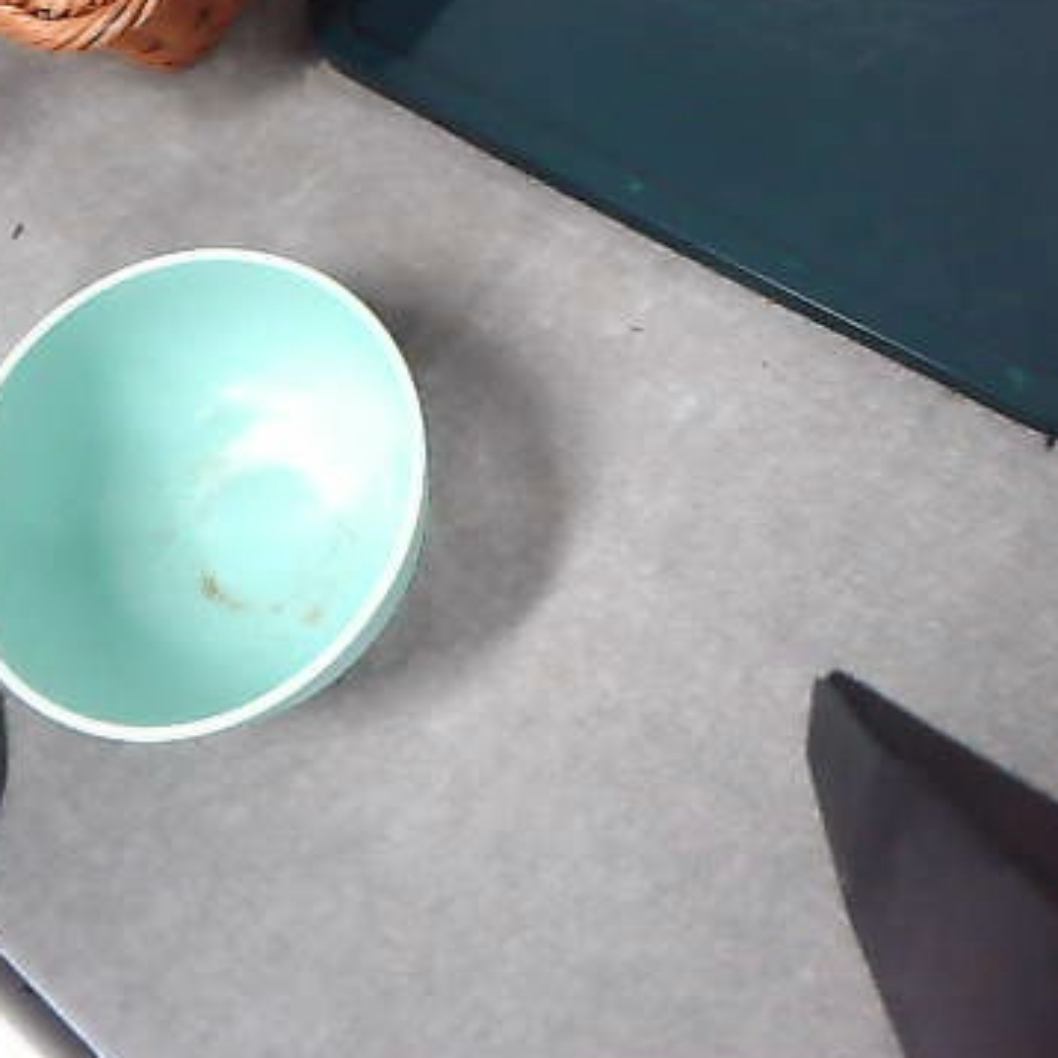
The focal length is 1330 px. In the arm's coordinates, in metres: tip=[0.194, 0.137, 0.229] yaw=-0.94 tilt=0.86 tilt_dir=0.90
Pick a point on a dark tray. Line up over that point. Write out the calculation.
Dark tray: pixel (855, 51)
Where the gripper would land: (667, 912)
Error right in the picture ~ 0.069 m
Error up in the picture ~ 0.220 m
Picture right, in the arm's axes = (cos(yaw), sin(yaw)) = (cos(-0.94), sin(-0.94)) = (0.590, -0.808)
Picture up, in the arm's axes = (-sin(yaw), cos(yaw)) = (0.808, 0.590)
Move = error right * picture right + error up * picture up = 0.069 * (0.590, -0.808) + 0.220 * (0.808, 0.590) = (0.218, 0.074) m
Goal = tip + move = (0.194, 0.137) + (0.218, 0.074) = (0.412, 0.211) m
Length of the move = sqrt(0.218**2 + 0.074**2) = 0.230 m
Lined up to begin with (within 0.02 m)? 0.230 >= 0.02, so no
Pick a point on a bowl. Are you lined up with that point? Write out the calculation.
Bowl: pixel (190, 495)
Where the gripper would land: (667, 912)
Error right in the picture ~ -0.119 m
Error up in the picture ~ 0.107 m
Picture right, in the arm's axes = (cos(yaw), sin(yaw)) = (cos(-0.94), sin(-0.94)) = (0.590, -0.808)
Picture up, in the arm's axes = (-sin(yaw), cos(yaw)) = (0.808, 0.590)
Move = error right * picture right + error up * picture up = -0.119 * (0.590, -0.808) + 0.107 * (0.808, 0.590) = (0.016, 0.159) m
Goal = tip + move = (0.194, 0.137) + (0.016, 0.159) = (0.210, 0.296) m
Length of the move = sqrt(0.016**2 + 0.159**2) = 0.160 m
Lined up (within 0.02 m)? 0.160 >= 0.02, so no
